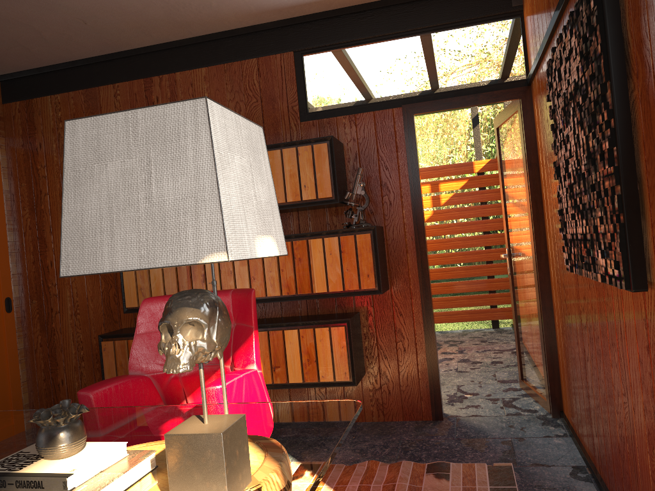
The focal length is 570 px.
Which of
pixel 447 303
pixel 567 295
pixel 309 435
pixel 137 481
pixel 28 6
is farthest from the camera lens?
pixel 447 303

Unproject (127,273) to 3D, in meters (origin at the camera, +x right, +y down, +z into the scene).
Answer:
(-1.25, 0.18, 3.55)

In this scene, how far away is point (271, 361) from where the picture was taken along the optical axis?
337 centimetres

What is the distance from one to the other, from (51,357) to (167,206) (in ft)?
12.0

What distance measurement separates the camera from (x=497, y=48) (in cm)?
335

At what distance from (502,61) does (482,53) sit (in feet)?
0.42

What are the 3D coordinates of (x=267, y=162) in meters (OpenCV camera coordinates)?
(-0.13, -0.17, 1.19)

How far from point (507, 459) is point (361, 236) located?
1.36m

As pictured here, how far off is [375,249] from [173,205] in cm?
234

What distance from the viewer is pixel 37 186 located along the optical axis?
4.07 metres

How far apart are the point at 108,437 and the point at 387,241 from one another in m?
2.22

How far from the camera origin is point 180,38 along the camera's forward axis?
3.74 meters

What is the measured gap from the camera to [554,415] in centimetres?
328

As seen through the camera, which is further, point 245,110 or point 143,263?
point 245,110

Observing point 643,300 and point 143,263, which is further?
point 643,300

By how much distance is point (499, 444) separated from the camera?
9.70 ft

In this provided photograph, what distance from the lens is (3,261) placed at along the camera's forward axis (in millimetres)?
4011

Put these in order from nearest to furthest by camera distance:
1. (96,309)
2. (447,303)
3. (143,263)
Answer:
(143,263), (96,309), (447,303)

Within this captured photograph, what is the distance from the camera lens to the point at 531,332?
3.60m

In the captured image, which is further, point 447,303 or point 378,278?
point 447,303

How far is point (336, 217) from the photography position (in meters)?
3.56

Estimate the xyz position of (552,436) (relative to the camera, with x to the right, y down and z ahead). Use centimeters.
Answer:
(119, 101, 298)

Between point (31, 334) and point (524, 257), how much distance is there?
11.4 ft
